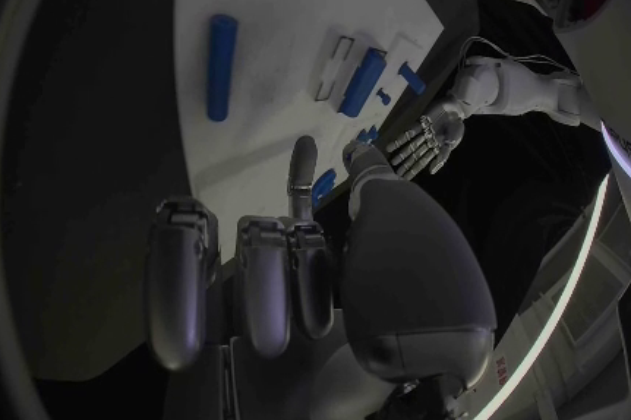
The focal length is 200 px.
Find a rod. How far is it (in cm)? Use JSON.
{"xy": [221, 65], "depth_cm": 8.1}
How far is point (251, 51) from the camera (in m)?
0.101
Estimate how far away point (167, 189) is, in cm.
12.3
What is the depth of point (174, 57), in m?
0.072
